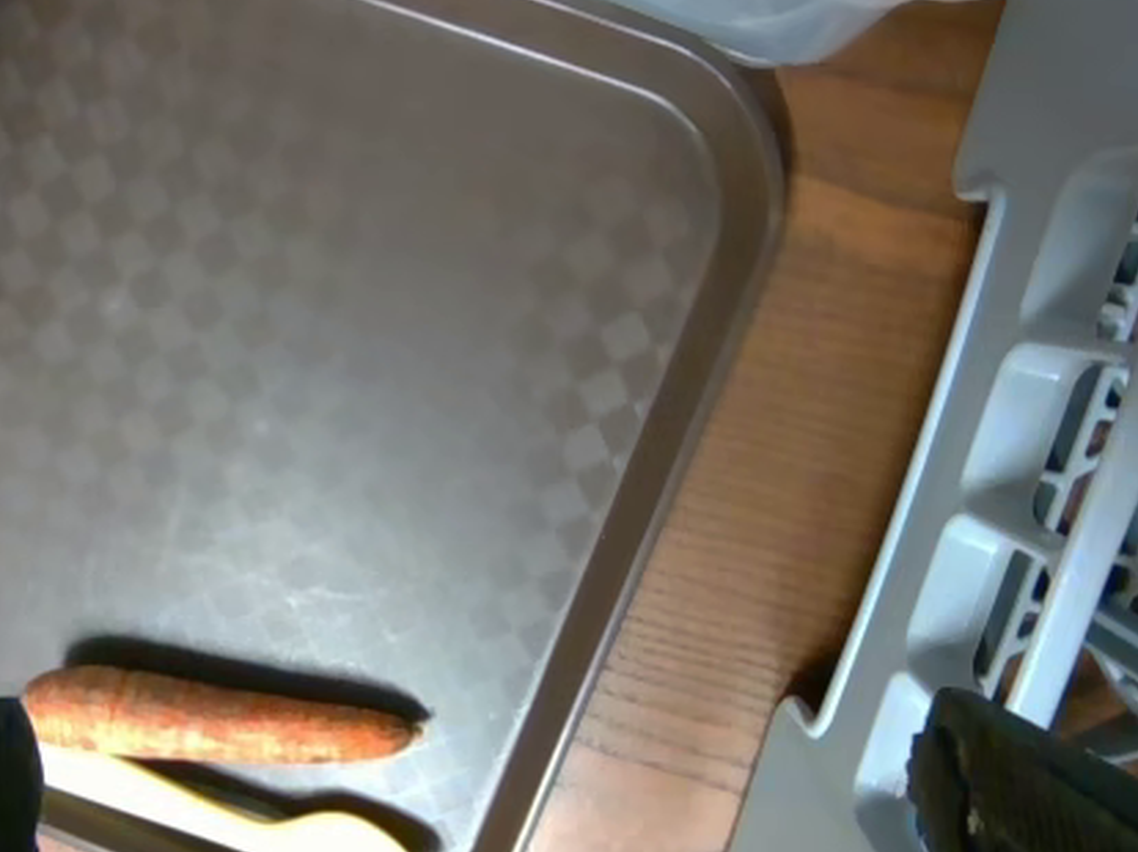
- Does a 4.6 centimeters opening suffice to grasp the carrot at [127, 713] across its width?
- Yes.
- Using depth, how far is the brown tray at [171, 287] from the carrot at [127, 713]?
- Just about 13.3 centimeters.
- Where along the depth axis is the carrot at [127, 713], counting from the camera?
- I'd say 27.7 centimeters.
